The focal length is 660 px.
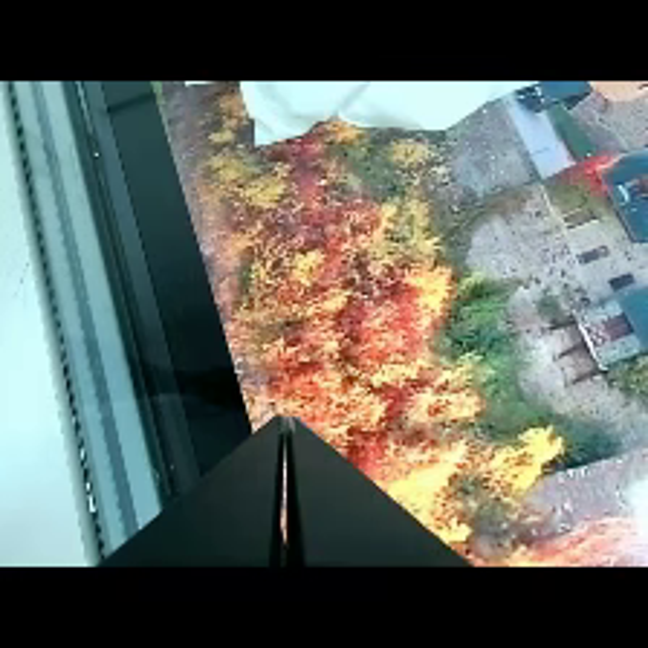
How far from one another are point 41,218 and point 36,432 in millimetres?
155

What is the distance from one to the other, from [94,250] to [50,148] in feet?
0.322

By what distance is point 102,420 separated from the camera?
408mm

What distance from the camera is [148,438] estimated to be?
15.56 inches

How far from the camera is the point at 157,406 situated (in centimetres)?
40.1

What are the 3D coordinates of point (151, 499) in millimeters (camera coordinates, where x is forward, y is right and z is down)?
(382, -74, 81)

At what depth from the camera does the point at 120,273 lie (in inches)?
17.29

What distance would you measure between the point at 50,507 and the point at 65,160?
0.247m

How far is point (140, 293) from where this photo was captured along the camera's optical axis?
430 mm

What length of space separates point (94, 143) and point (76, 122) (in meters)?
0.026

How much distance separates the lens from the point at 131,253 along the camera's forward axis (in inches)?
17.40

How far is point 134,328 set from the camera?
0.423m

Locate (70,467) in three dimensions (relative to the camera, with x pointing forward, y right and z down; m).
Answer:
(0.409, -0.130, 0.067)

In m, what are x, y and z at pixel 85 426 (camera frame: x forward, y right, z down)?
(0.410, -0.121, 0.042)

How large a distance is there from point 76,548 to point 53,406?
0.092 m

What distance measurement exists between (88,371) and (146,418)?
0.055m

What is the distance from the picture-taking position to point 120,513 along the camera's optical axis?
15.10 inches

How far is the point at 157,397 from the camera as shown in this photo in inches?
15.85
